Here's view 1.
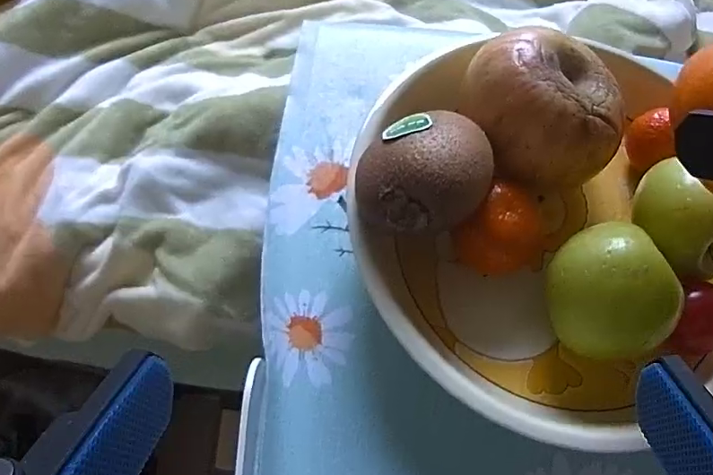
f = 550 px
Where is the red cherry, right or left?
right
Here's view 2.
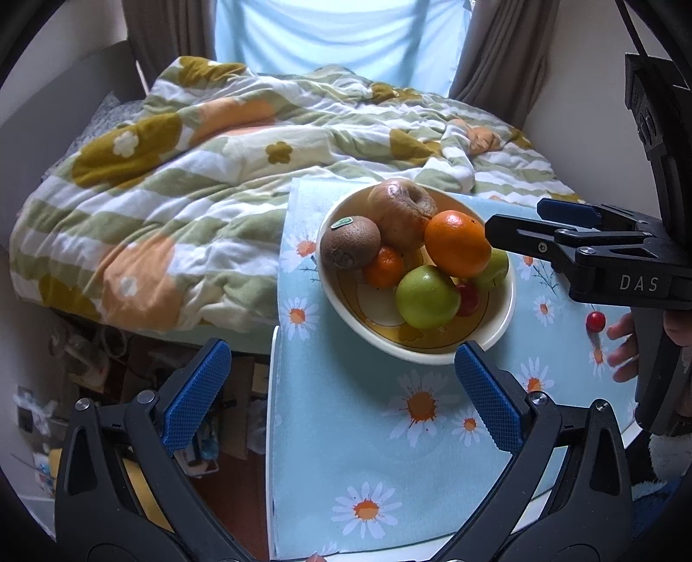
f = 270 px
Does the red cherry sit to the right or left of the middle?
right
